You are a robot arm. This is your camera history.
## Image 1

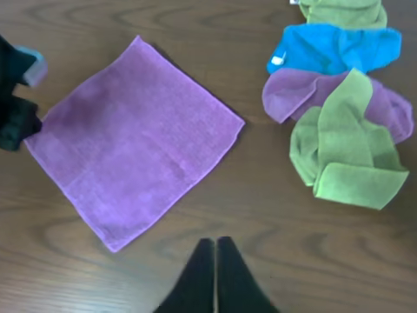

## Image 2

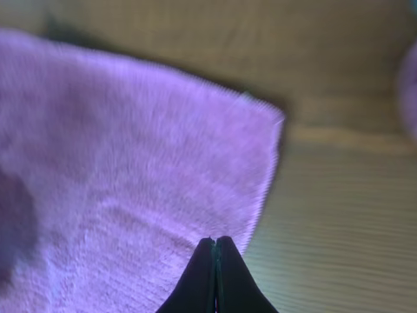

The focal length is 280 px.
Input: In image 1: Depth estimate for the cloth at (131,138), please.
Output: About 50.2 cm.
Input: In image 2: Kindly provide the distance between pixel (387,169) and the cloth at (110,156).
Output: About 22.7 cm.
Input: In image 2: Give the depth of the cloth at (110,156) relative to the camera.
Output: About 25.8 cm.
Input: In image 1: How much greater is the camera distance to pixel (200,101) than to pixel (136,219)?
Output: About 7.7 cm.
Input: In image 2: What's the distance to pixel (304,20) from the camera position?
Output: About 21.5 cm.
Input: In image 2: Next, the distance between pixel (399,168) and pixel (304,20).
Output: About 13.1 cm.
